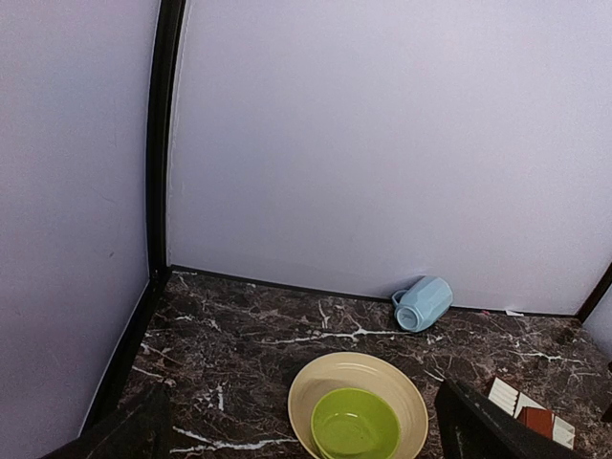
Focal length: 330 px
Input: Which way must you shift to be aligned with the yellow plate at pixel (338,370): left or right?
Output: Right.
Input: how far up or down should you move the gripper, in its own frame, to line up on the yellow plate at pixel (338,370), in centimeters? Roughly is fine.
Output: 29 cm down.
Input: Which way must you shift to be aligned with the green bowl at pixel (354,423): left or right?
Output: Right.
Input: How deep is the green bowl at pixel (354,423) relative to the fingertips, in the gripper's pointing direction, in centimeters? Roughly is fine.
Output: 18 cm.
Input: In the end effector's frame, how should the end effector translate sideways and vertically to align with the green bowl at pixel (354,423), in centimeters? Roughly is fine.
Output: 7 cm right; 29 cm down.
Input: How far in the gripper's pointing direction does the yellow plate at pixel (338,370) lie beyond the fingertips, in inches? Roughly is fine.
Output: 11 in.
